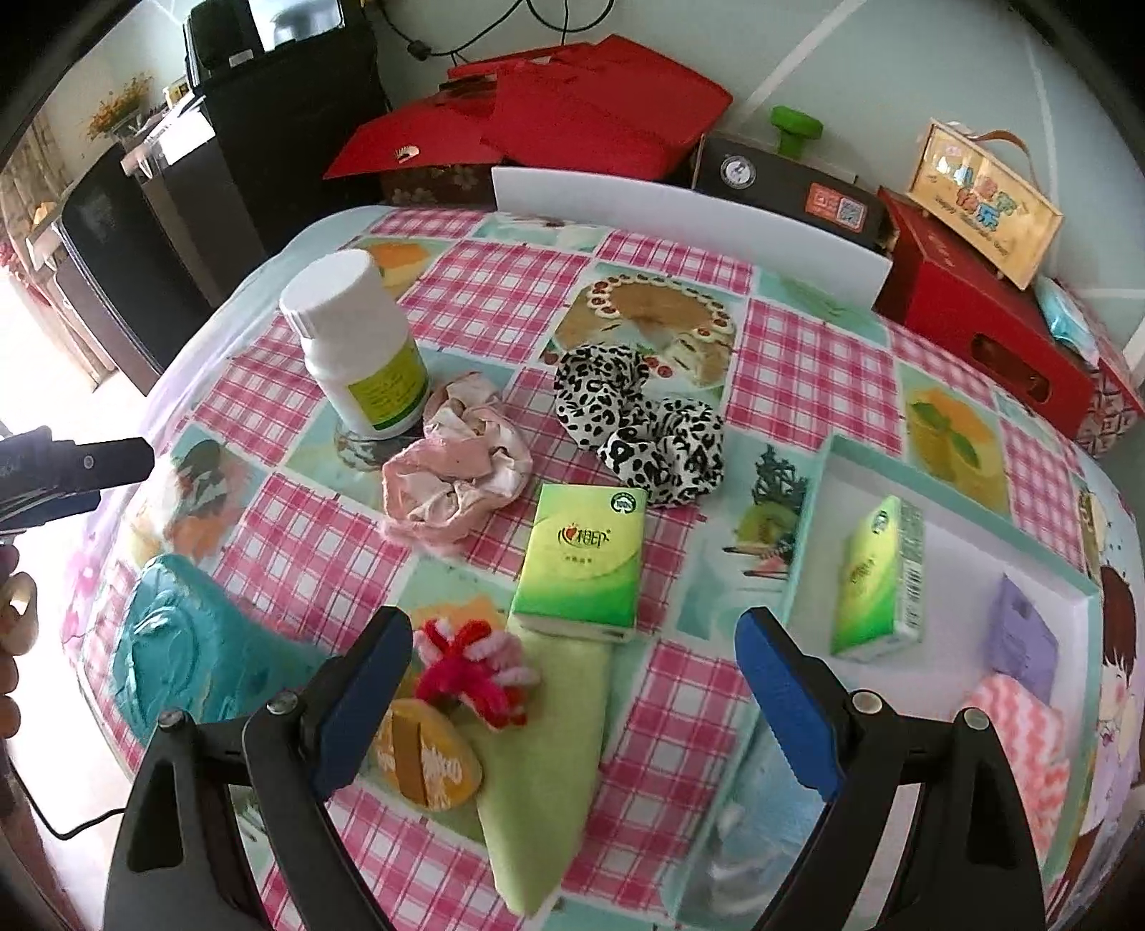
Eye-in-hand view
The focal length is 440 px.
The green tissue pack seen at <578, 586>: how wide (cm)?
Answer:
4.5 cm wide.
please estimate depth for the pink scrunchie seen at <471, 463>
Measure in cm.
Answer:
It's about 19.6 cm away.
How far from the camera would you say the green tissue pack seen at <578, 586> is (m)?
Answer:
Maybe 0.161 m.
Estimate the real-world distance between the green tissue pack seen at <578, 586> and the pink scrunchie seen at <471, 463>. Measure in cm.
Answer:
approx 7.7 cm
